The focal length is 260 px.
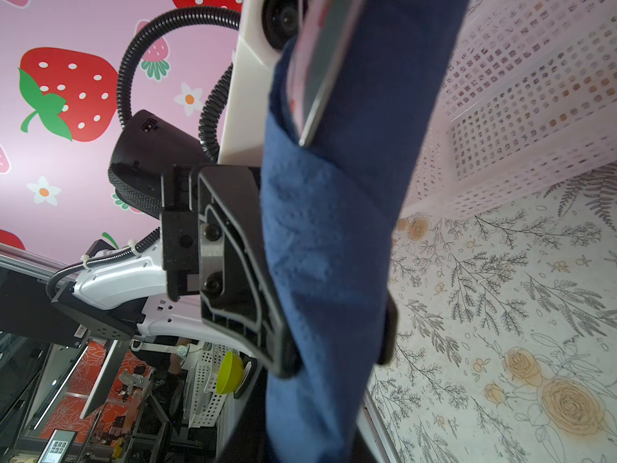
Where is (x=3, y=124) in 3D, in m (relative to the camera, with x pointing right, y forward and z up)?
(-0.620, 0.492, 0.203)

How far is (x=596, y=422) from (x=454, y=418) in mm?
117

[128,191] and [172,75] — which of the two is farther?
[172,75]

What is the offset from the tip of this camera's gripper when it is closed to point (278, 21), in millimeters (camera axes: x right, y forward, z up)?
(-6, 1, 123)

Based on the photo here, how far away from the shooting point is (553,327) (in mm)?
259

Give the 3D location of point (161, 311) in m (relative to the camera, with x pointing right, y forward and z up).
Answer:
(-0.221, 0.381, -0.112)

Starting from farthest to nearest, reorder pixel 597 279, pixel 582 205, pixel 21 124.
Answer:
pixel 21 124, pixel 582 205, pixel 597 279

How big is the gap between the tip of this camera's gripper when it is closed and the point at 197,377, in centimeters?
92.7

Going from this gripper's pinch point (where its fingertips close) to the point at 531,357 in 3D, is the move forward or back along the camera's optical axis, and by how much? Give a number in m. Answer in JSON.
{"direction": "forward", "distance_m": 0.169}

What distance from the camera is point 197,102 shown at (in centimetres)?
56.2

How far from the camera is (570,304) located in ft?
0.839

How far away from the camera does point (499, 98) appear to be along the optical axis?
15.98 inches

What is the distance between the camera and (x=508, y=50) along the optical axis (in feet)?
1.369

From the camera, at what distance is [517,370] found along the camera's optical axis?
26.9 centimetres

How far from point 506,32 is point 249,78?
20.80 inches

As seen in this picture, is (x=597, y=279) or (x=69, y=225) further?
(x=69, y=225)

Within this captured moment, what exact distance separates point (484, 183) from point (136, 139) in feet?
1.016

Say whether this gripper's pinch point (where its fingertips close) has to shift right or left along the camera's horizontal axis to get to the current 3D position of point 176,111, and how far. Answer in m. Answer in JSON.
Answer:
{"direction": "left", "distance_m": 0.289}

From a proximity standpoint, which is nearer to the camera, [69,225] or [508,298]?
[508,298]

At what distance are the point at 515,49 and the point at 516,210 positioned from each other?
0.855 feet

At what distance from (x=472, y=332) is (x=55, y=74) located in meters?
0.820

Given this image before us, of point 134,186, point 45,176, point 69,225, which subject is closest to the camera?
point 134,186

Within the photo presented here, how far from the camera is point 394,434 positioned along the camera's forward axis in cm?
34.8

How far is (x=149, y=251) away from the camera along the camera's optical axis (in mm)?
275

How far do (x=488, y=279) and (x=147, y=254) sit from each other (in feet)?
1.293

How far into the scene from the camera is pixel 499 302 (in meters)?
0.306

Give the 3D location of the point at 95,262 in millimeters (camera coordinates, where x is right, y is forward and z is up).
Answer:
(-252, 296, -35)
